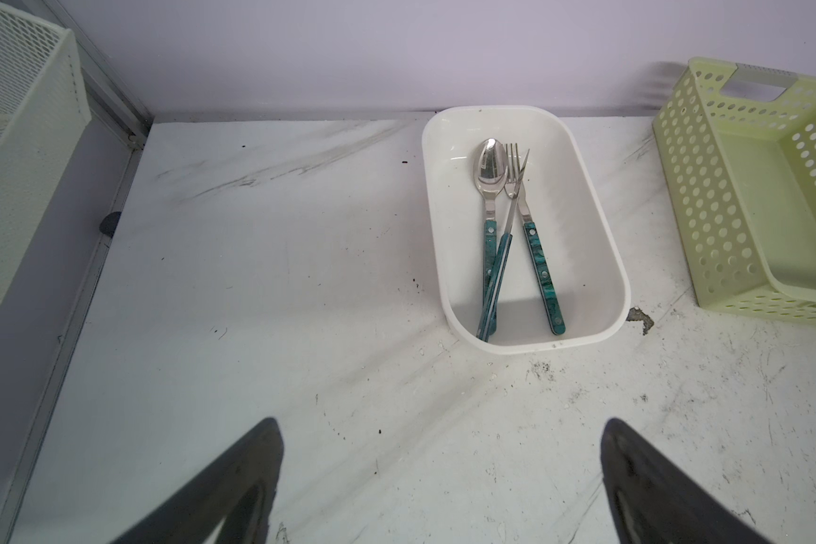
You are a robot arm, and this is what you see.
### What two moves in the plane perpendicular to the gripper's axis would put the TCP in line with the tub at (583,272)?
5.9 inches to the right, then 3.0 inches down

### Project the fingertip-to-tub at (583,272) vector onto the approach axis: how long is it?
9.0 inches

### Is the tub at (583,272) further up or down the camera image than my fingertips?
up

